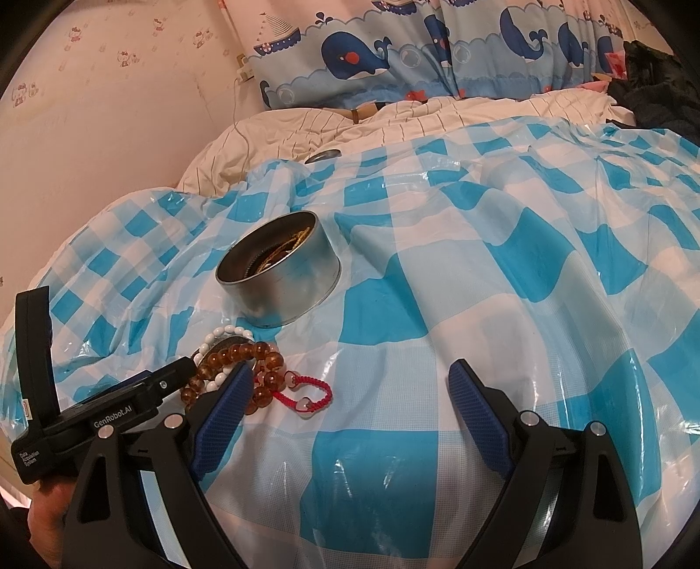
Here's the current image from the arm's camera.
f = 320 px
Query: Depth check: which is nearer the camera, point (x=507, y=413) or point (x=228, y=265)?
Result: point (x=507, y=413)
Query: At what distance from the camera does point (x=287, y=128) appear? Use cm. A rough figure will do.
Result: ~85 centimeters
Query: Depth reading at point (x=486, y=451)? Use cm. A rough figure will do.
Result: ~6 centimeters
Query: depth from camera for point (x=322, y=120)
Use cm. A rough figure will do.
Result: ~84 centimeters
